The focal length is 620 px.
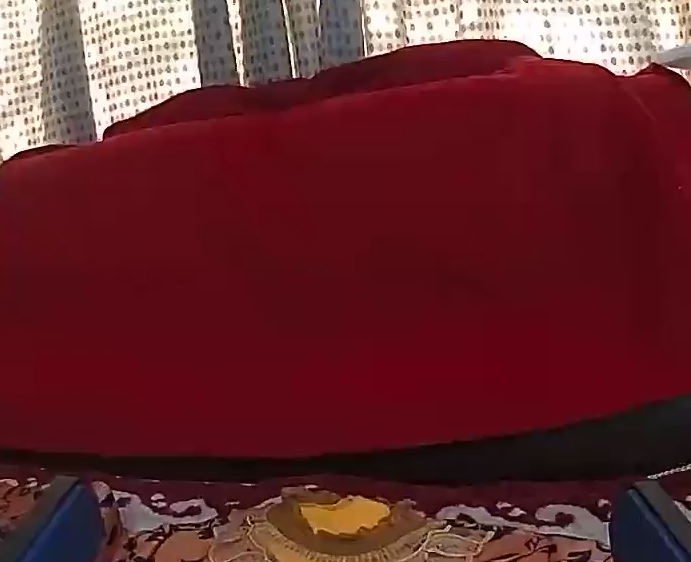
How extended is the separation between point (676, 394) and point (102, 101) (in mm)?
1129

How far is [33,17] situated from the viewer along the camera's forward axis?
43.65 inches

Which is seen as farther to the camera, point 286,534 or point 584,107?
point 584,107

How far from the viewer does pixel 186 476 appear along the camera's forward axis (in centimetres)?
75.9

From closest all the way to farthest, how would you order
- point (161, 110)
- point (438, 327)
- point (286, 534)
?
point (286, 534)
point (438, 327)
point (161, 110)

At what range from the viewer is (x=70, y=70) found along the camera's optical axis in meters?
1.135

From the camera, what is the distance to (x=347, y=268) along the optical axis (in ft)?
2.537

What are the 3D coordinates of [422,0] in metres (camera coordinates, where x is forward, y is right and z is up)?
(0.967, 0.130, 0.477)

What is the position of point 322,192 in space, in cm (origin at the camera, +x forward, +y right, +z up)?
(81.3, -3.0, 11.7)

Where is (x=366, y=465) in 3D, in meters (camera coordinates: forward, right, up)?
(0.696, 0.024, -0.215)

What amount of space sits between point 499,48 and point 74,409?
0.857 meters

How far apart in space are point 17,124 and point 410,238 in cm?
95.2

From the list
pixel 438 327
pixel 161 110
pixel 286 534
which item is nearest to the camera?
pixel 286 534

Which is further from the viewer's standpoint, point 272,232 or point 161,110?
point 161,110

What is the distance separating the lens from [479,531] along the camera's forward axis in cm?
53.3

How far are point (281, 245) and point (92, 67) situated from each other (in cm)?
66.1

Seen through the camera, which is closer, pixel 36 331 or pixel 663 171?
pixel 663 171

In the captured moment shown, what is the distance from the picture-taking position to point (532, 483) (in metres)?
0.624

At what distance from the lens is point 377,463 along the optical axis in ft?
2.270

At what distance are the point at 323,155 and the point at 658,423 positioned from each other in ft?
1.795

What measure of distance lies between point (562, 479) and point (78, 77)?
113.7cm

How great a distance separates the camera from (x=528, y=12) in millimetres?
941

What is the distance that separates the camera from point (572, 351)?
2.199 ft
